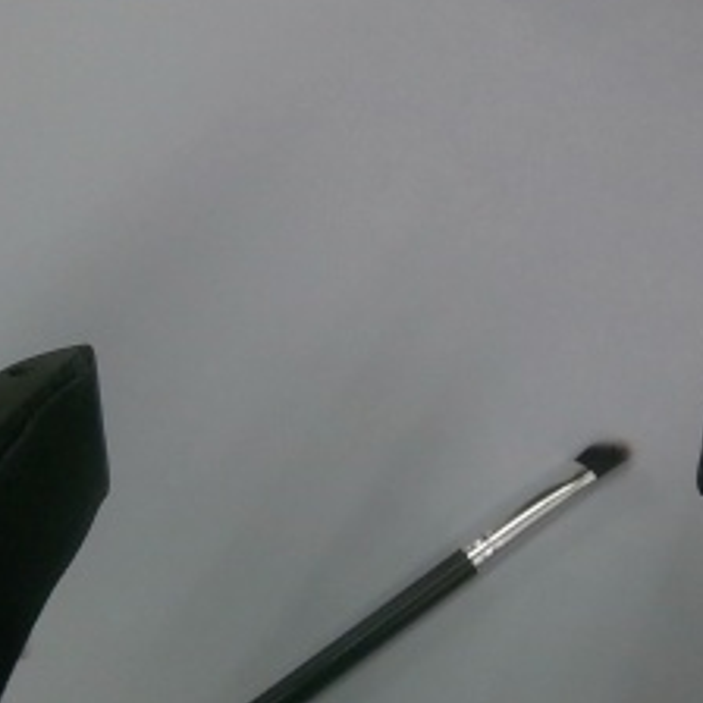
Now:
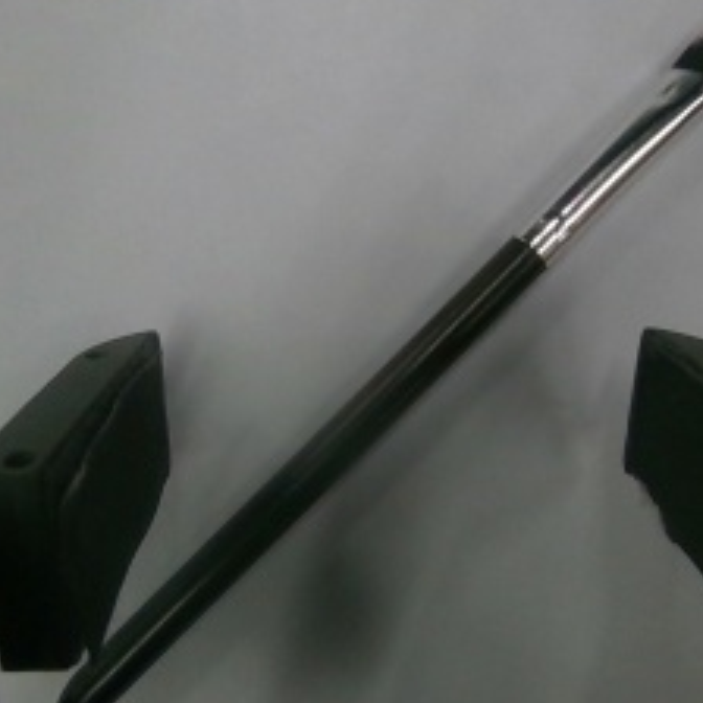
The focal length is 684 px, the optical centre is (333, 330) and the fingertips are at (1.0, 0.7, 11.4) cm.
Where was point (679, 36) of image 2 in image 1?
[581, 442]
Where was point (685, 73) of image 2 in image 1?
[578, 465]
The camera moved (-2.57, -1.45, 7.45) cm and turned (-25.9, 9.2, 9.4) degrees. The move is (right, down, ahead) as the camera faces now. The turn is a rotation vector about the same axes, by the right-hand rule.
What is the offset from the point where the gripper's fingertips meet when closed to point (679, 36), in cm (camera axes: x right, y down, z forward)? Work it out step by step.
Same point in image 1: (581, 442)
Lens distortion: small
Without the rotation = (581, 442) rotated by (25.9, -9.2, -9.4) degrees = (458, 95)
Disparity in x = 458 - 679 = -221 px
Pixels from centre = 458 - 333 = 125 px
Depth = (focal length * move right - pixels from centre * move ahead) / disparity = (684 * (-2.57) - 125 * 7.45) / (-221) = (-1757.88 - 931.25) / (-221) = -2689.13 / (-221) = 12.2 cm
Right of the camera = (x - centre x) * depth / focal length = (679 - 333) * 12.2 / 684 = 6.2 cm
Down from the camera = (y - centre y) * depth / focal length = (36 - 330) * 12.2 / 684 = -5.2 cm
Offset = (right, down, depth) - fingertips = (6.2, -5.2, 12.2) - (1.0, 0.7, 11.4) = (5.2, -5.9, 0.8) cm
Between the fingers? no
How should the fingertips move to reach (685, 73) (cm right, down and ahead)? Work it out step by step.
Same point in image 1: (578, 465)
Lens distortion: small
Without the rotation = (578, 465) rotated by (25.9, -9.2, -9.4) degrees = (456, 119)
Disparity in x = 456 - 685 = -229 px
Pixels from centre = 456 - 333 = 123 px
Depth = (focal length * move right - pixels from centre * move ahead) / disparity = (684 * (-2.57) - 123 * 7.45) / (-229) = (-1757.88 - 916.35) / (-229) = -2674.23 / (-229) = 11.7 cm
Right of the camera = (x - centre x) * depth / focal length = (685 - 333) * 11.7 / 684 = 6.0 cm
Down from the camera = (y - centre y) * depth / focal length = (73 - 330) * 11.7 / 684 = -4.4 cm
Offset = (right, down, depth) - fingertips = (6.0, -4.4, 11.7) - (1.0, 0.7, 11.4) = (5.0, -5.1, 0.3) cm
Between the fingers? no
